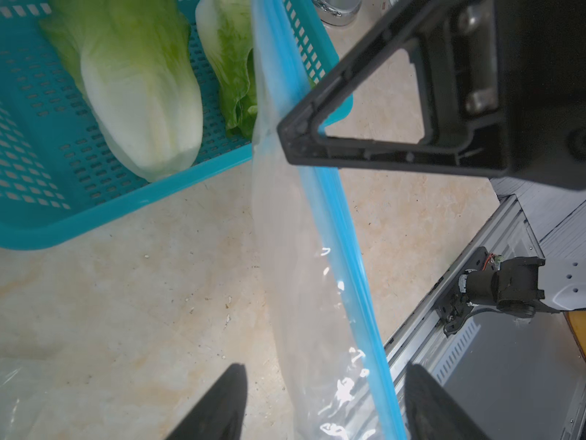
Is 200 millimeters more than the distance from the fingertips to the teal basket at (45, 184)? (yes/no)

no

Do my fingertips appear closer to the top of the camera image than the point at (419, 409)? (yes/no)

yes

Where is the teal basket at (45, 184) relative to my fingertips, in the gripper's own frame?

left: 252 millimeters, then up: 24 millimeters, then forward: 159 millimeters

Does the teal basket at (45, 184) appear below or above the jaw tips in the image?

above

